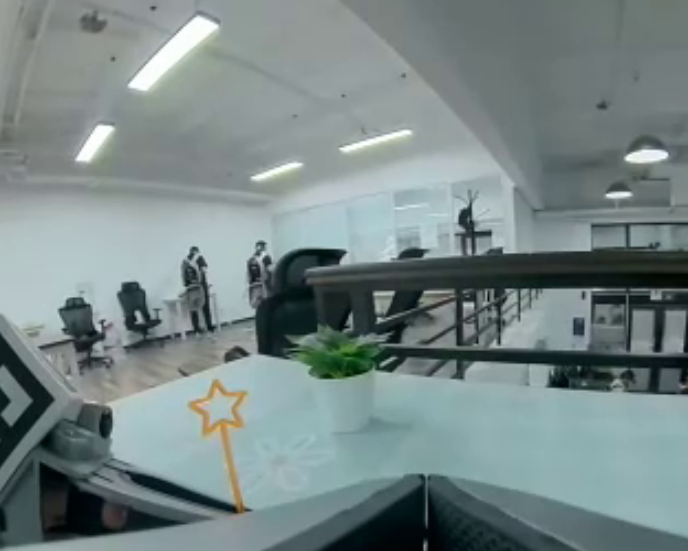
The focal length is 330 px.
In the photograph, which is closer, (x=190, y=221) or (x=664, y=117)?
(x=664, y=117)

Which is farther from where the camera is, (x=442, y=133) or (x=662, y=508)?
(x=442, y=133)

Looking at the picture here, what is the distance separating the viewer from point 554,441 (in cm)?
35.0

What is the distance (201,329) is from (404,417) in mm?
5728

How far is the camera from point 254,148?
595.5 cm

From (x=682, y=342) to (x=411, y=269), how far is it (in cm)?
778.7

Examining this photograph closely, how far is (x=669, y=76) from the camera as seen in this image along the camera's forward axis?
2446 millimetres

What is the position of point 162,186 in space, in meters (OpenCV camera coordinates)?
(-3.067, -1.504, 5.501)

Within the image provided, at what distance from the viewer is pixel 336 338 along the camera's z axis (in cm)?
54.2

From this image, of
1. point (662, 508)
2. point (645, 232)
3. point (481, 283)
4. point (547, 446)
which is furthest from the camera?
point (645, 232)

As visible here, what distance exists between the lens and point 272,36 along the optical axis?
3267mm

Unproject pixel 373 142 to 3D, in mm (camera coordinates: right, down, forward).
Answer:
(374, -1938, 4733)

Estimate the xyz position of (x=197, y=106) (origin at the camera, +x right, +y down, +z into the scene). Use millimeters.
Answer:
(-2081, -2309, 4444)

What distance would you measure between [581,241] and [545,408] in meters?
6.449

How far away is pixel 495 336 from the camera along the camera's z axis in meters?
2.917

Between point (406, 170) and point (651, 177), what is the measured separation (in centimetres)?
431.2

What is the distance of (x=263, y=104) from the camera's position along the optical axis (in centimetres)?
463.1

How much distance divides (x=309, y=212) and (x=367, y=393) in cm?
558.9

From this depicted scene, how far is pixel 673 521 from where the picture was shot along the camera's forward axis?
15.8 cm

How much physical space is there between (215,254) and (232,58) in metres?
3.423

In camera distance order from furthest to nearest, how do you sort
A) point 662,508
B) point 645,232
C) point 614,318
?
point 614,318 > point 645,232 > point 662,508

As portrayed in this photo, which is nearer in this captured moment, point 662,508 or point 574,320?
point 662,508

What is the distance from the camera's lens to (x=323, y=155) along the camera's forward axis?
582.0 centimetres
